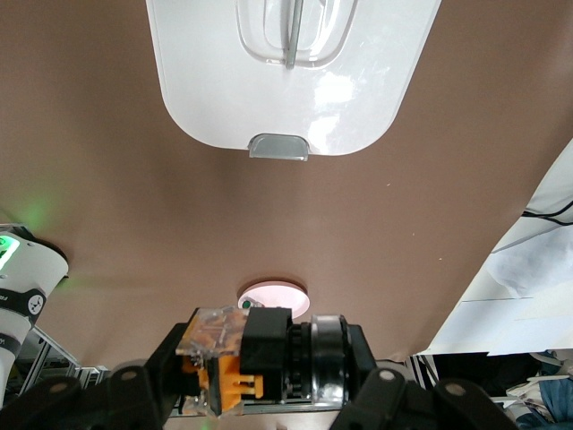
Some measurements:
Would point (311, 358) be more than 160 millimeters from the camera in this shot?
No
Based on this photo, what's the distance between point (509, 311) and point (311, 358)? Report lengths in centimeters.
My estimate is 115.0 centimeters.
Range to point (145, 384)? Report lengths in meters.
About 0.107 meters.
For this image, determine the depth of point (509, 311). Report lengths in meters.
The depth is 1.041 meters.
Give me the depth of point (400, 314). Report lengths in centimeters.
100.8 centimeters from the camera.
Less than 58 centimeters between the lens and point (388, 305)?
No
